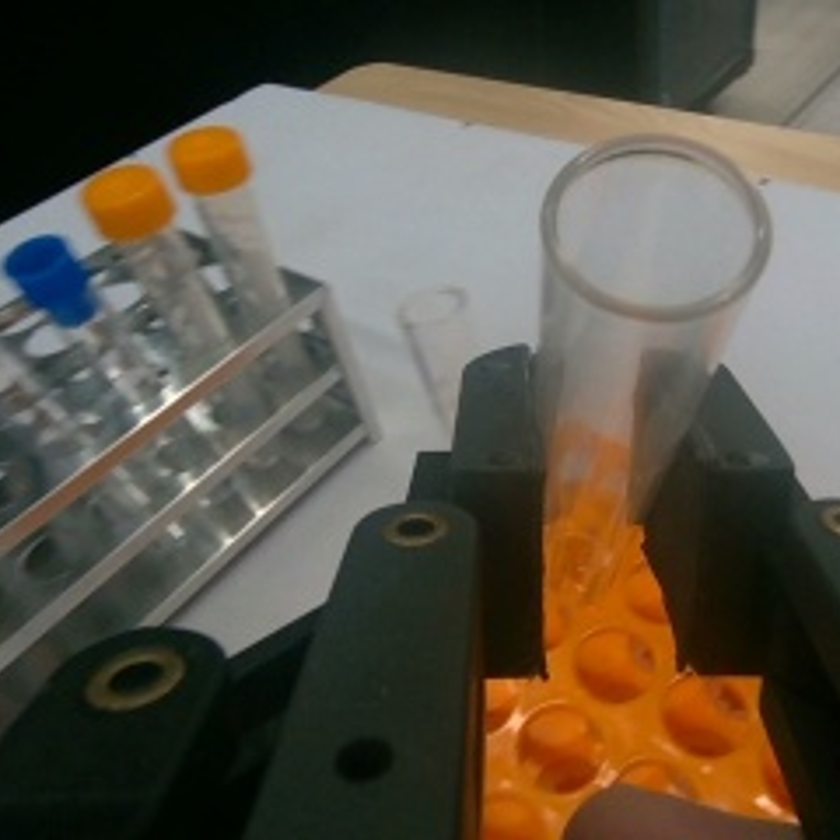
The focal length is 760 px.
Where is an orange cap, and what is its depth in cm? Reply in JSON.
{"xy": [208, 148], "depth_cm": 20.7}
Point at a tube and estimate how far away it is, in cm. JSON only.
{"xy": [663, 320], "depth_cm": 6.4}
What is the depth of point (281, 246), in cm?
40.9
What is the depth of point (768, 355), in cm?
30.8
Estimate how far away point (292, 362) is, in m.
0.259
